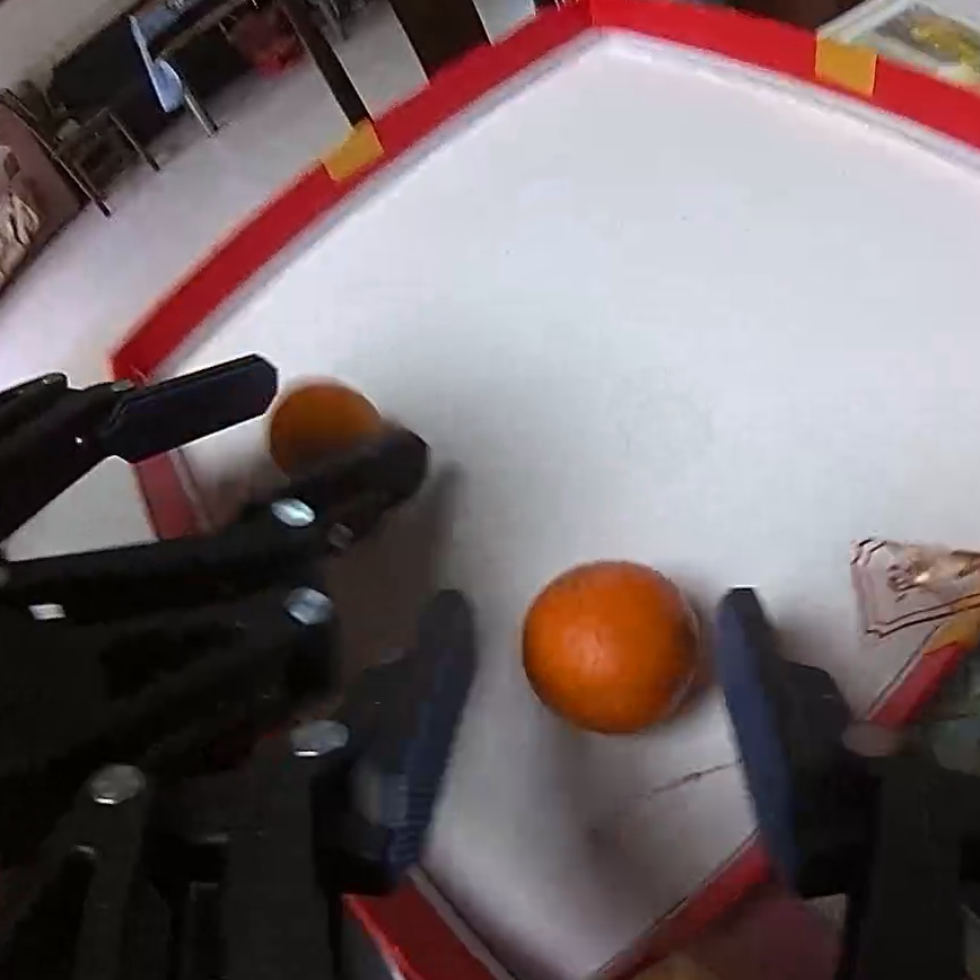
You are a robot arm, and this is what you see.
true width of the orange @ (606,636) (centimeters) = 3.2
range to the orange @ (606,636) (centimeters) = 11.7
